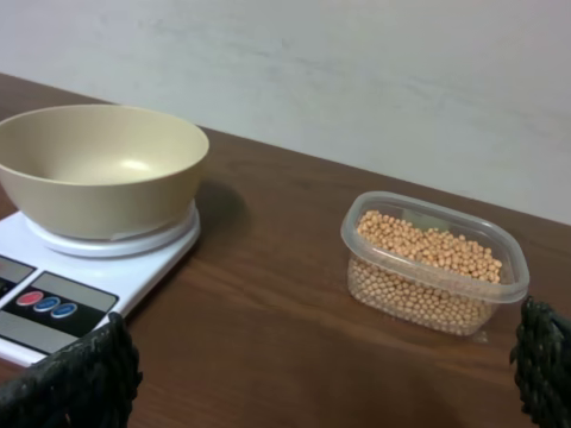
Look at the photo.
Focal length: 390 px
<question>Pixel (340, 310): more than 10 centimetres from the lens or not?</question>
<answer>yes</answer>
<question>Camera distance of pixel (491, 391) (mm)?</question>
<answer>~285 millimetres</answer>
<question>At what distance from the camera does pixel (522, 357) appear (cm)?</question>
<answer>~8.2 centimetres</answer>
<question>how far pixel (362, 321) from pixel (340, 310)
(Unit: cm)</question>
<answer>~2.1 centimetres</answer>
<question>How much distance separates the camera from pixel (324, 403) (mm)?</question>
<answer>~264 millimetres</answer>
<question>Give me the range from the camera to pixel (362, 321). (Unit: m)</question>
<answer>~0.334 metres</answer>
